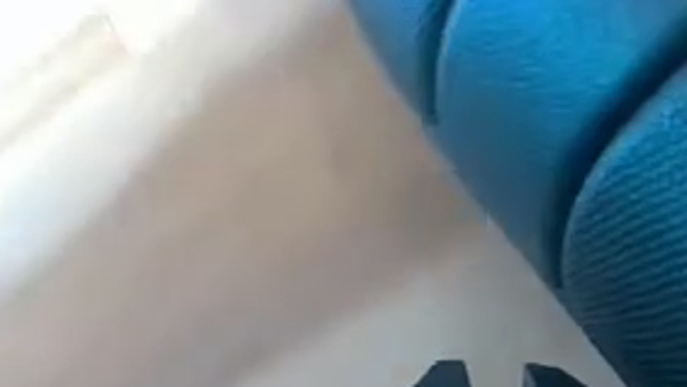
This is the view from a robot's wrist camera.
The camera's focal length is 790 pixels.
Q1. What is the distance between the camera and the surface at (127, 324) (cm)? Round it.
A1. 13 cm

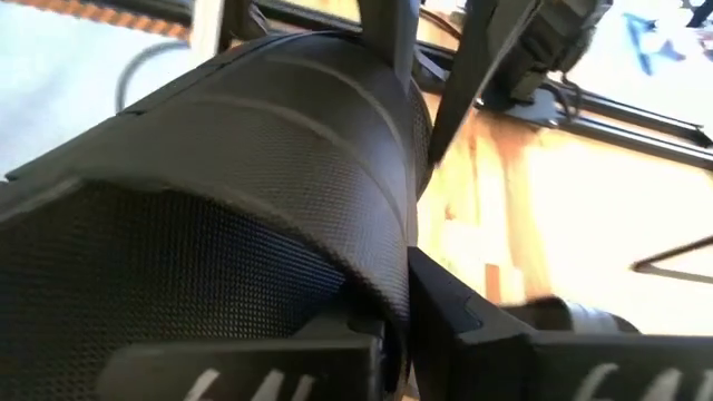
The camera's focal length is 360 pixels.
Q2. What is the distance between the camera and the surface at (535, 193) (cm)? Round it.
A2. 43 cm

